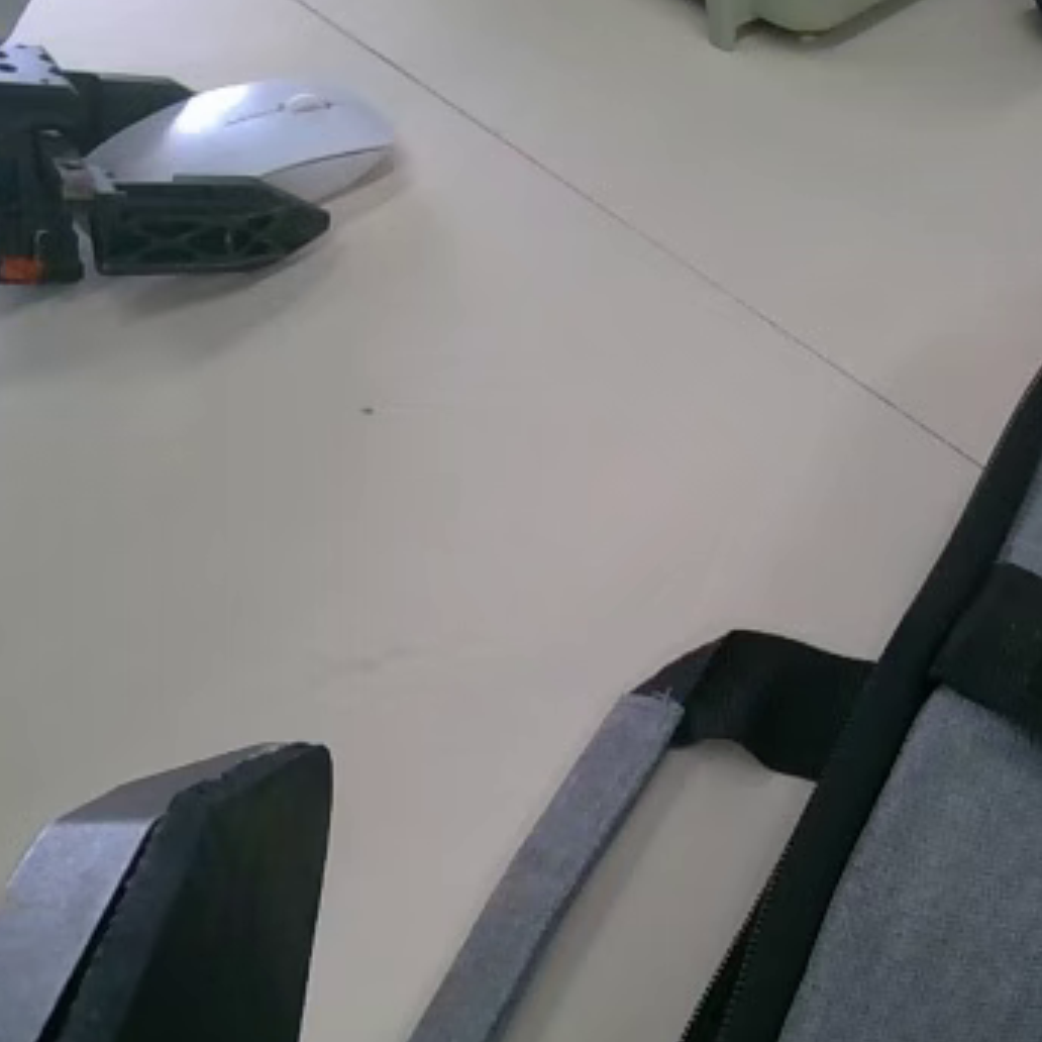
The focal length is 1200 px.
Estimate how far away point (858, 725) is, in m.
0.229
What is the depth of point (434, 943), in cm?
25.5
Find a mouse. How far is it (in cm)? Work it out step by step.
Position in the image: (307, 137)
Endpoints: (132, 124), (391, 150)
Apparent size = √((391 − 132)² + (150 − 124)²) = 260 px
Actual size ≈ 8.5 cm
Depth = focal length × actual size / apparent size = 1200 × 8.5 / 260 = 39.2 cm
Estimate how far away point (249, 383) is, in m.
0.358
